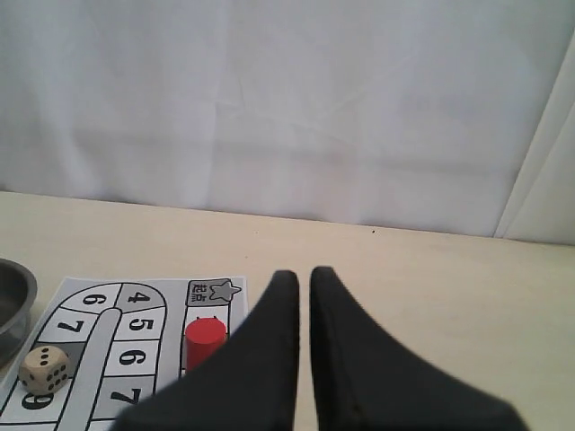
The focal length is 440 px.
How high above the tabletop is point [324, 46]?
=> It's 27.3 cm up.
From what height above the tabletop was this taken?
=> It's 30.4 cm up.
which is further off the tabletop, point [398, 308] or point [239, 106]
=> Point [239, 106] is higher.
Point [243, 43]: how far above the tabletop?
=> Its height is 26.7 cm.
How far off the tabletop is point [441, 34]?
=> Its height is 29.9 cm.
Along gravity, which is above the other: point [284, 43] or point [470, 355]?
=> It's point [284, 43].
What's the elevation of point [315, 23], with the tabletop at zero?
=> Its height is 30.1 cm.
